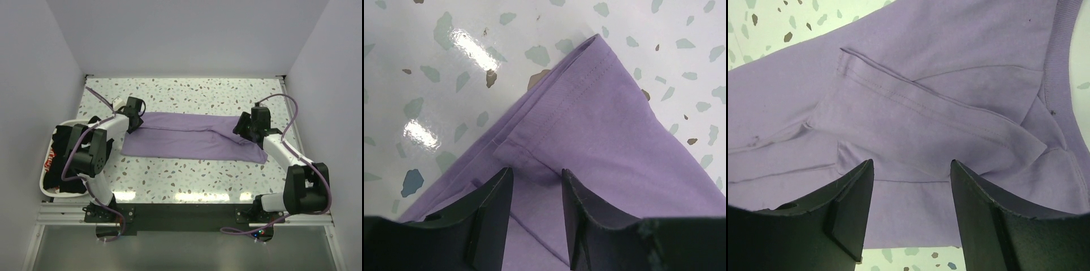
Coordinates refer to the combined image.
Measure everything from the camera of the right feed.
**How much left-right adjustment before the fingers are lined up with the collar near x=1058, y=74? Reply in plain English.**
The left/right displacement of the collar near x=1058, y=74 relative to the tool tip is 11.5 centimeters right.

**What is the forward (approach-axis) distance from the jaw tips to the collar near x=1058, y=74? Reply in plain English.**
In the pointing direction, the distance still to close between the jaws and the collar near x=1058, y=74 is 6.8 centimeters.

